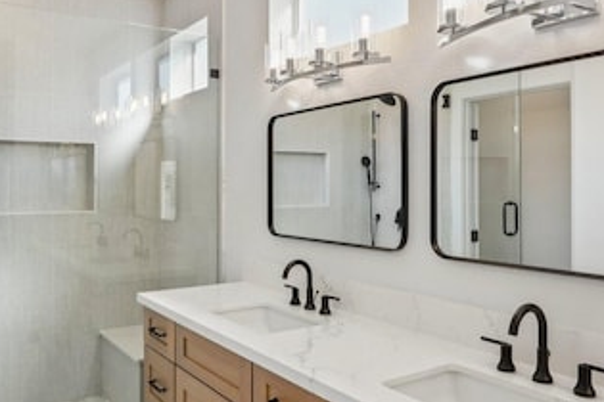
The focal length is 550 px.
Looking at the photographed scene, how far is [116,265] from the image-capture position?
9.63 ft

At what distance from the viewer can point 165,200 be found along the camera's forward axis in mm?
3019

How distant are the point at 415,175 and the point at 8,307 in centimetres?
225

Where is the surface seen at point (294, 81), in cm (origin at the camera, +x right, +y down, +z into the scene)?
(-4, -54, 242)

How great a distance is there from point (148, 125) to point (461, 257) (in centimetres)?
194

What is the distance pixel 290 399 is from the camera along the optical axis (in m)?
1.53

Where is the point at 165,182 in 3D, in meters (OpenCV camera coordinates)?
(-0.77, -0.11, 3.02)

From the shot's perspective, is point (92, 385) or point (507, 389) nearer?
point (507, 389)

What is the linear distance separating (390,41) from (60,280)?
2109 mm

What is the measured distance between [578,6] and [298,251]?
4.75ft

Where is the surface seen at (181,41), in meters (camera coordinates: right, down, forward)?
(-0.71, -0.93, 3.09)

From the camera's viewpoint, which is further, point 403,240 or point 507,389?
point 403,240

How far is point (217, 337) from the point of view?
1813mm

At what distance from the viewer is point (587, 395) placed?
1326 mm

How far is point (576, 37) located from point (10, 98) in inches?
103

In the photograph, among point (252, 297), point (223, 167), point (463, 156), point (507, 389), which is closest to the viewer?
point (507, 389)

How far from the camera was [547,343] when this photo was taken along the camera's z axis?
1.48 meters

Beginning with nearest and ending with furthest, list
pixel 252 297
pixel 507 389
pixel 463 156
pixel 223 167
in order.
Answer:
pixel 507 389 < pixel 463 156 < pixel 252 297 < pixel 223 167

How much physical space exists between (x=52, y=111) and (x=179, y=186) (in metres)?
0.79

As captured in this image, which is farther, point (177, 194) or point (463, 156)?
point (177, 194)

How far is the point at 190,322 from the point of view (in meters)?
1.99

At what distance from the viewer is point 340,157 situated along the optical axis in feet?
7.33

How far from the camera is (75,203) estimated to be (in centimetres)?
284
